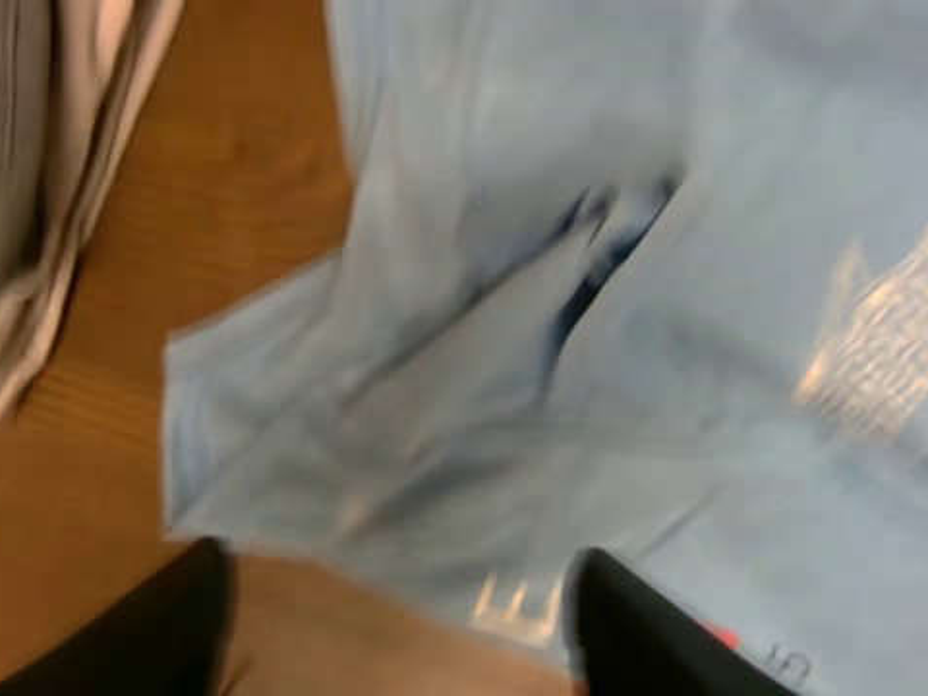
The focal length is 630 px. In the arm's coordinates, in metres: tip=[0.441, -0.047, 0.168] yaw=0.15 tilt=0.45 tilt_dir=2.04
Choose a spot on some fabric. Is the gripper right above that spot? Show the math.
Fabric: pixel (470, 408)
Spot straight below the gripper: (463, 417)
Offset right in the image ≈ 0.003 m
Offset up in the image ≈ 0.004 m
Image right, in the arm's axes = (cos(yaw), sin(yaw)) = (cos(0.15), sin(0.15)) = (0.989, 0.149)
Image up, in the arm's axes = (-sin(yaw), cos(yaw)) = (-0.149, 0.989)
Move = offset right × image right + offset up × image up = 0.003 × (0.989, 0.149) + 0.004 × (-0.149, 0.989) = (0.002, 0.004) m
Goal = tip + move = (0.441, -0.047) + (0.002, 0.004) = (0.443, -0.043) m
Distance to move = √(0.002² + 0.004²) = 0.004 m
Lined up (within 0.02 m)? 0.004 < 0.02, so yes
